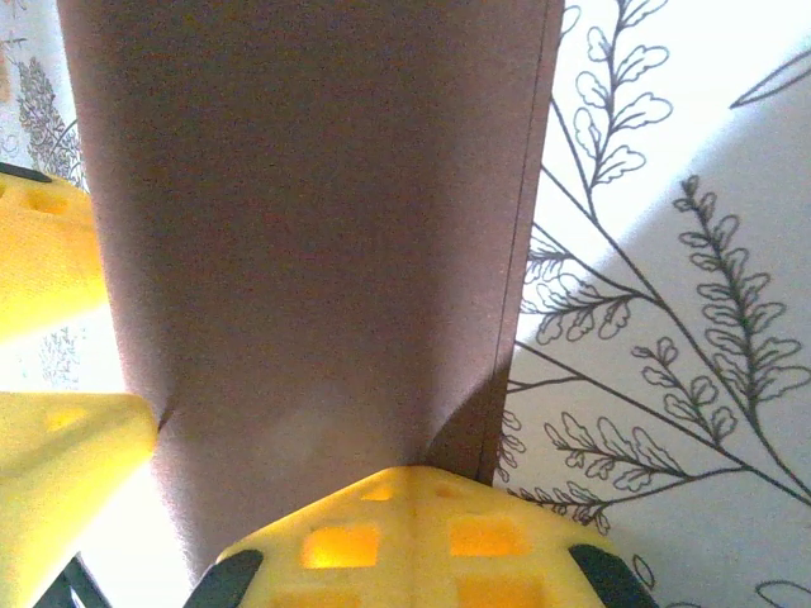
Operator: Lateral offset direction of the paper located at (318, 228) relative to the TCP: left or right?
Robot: left
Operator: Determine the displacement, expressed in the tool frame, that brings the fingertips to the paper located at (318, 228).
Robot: 1.6 cm to the left, 4.8 cm up, 1.1 cm forward
